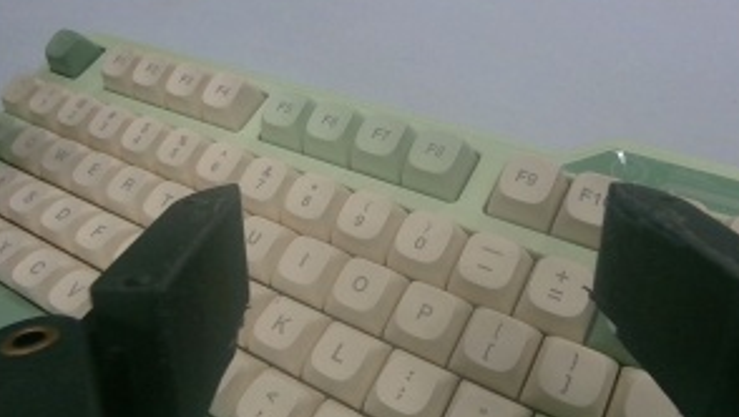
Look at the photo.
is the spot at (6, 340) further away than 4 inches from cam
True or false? False.
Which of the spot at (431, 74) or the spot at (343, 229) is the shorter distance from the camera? The spot at (343, 229).
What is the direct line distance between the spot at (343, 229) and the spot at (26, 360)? About 3.9 inches.
